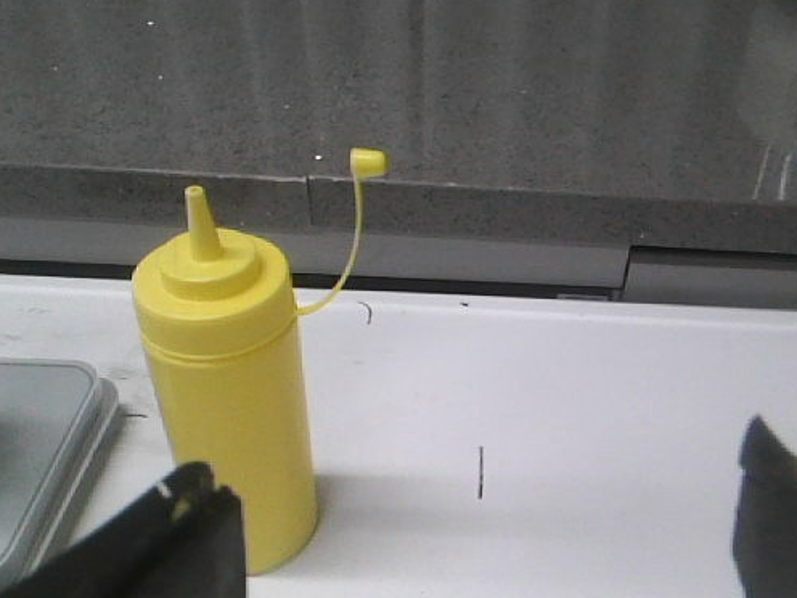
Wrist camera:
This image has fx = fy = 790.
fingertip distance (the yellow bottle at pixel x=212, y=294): 211mm
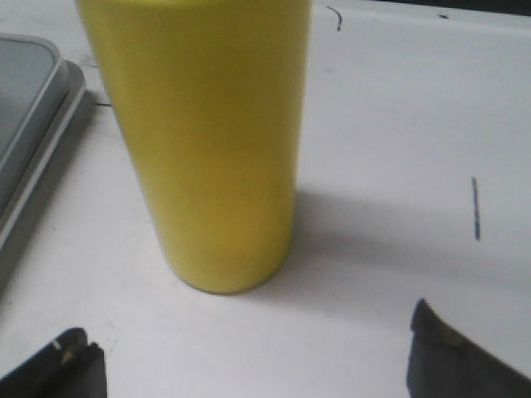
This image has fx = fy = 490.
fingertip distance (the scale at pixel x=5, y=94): 202mm
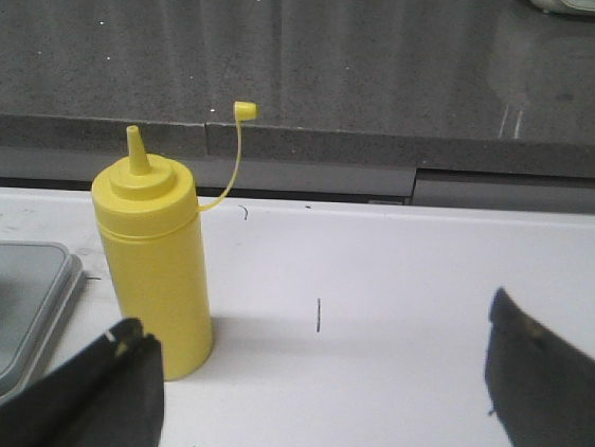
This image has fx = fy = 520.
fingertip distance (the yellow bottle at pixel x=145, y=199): 216mm
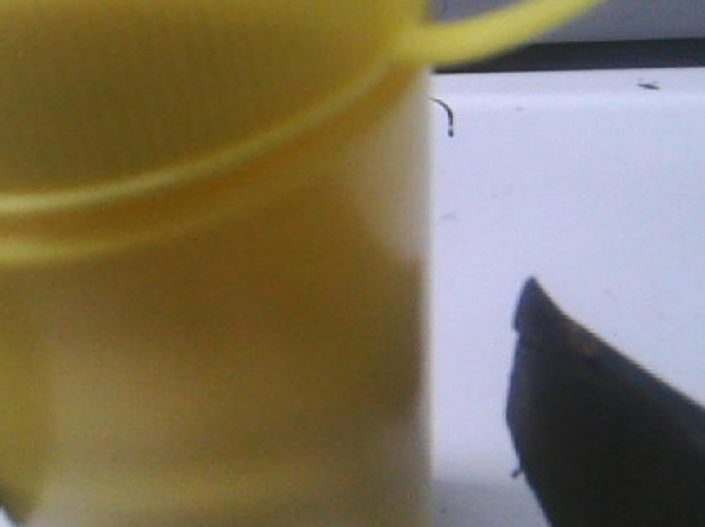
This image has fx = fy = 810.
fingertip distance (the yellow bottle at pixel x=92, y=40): 55mm
